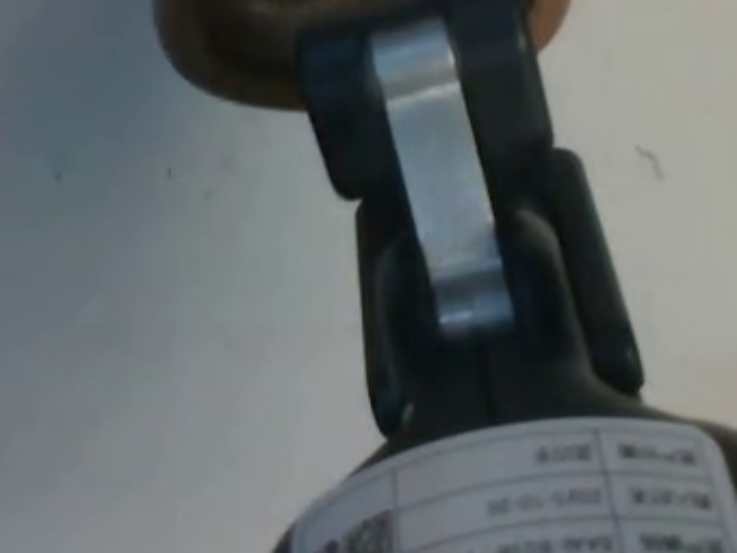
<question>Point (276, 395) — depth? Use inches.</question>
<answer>17.7 in</answer>
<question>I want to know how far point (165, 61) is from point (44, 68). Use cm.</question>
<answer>3.3 cm</answer>
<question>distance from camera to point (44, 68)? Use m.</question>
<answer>0.354 m</answer>
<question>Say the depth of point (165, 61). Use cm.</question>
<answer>36.0 cm</answer>
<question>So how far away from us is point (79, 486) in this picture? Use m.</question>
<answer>0.460 m</answer>
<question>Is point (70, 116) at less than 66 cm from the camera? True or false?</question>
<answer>True</answer>
